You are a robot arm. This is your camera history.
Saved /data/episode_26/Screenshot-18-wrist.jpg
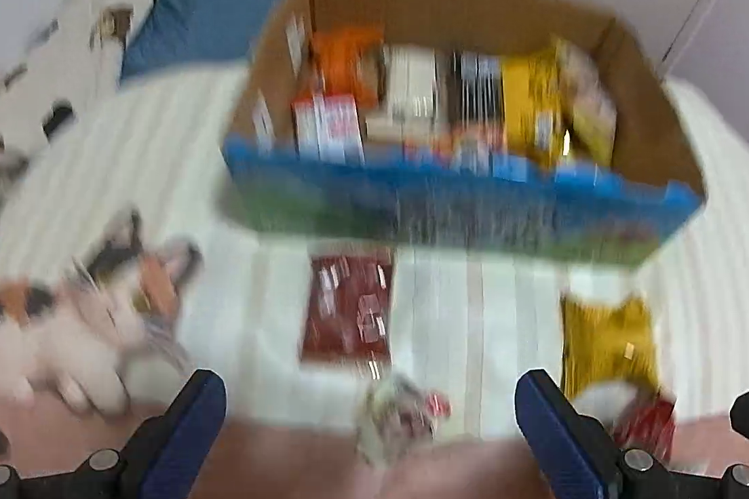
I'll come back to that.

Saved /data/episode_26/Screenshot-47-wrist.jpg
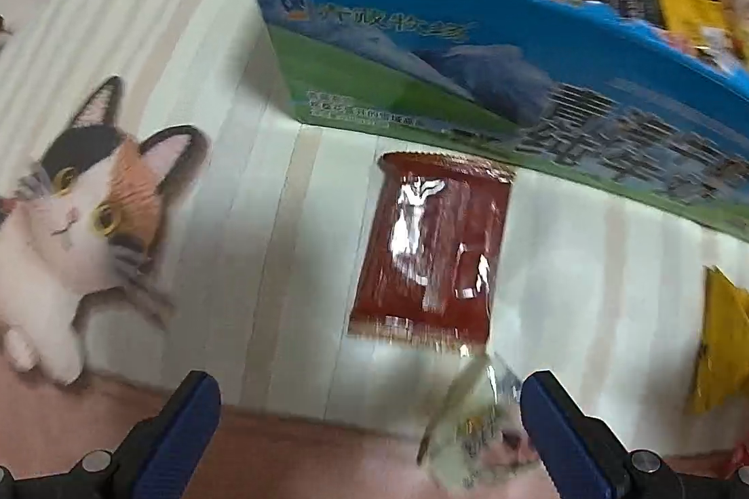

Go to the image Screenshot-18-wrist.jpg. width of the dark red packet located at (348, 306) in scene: 6 centimetres
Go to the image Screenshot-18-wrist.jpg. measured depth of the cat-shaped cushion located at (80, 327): 27 centimetres
